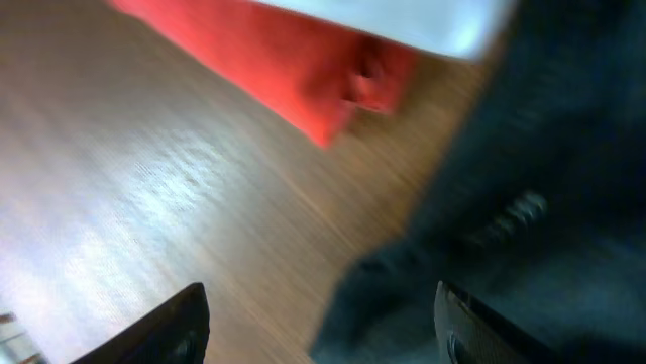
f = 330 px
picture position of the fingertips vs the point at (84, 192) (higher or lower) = lower
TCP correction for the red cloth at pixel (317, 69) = left 0.002 metres and up 0.057 metres
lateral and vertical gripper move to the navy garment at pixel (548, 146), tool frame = right 0.090 metres and up 0.028 metres
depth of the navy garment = 0.130 metres
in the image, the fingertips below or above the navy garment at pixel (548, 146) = below
